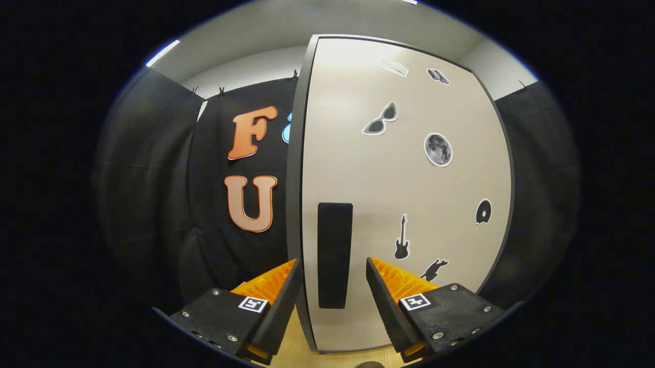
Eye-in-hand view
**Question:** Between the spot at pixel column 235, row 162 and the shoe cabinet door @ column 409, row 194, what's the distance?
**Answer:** 81.5 centimeters

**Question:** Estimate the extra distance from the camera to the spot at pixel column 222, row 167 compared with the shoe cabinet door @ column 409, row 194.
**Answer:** 55.9 centimeters

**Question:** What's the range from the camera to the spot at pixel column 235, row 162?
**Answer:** 73.1 centimeters

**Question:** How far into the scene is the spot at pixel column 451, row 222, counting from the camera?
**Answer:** 17.8 centimeters

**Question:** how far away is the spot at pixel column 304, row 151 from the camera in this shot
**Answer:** 18.0 centimeters

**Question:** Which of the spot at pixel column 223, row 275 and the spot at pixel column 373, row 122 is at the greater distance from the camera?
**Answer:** the spot at pixel column 223, row 275

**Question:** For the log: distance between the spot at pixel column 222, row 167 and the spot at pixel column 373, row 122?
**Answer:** 84.0 centimeters

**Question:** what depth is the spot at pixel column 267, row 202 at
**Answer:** 70.7 centimeters

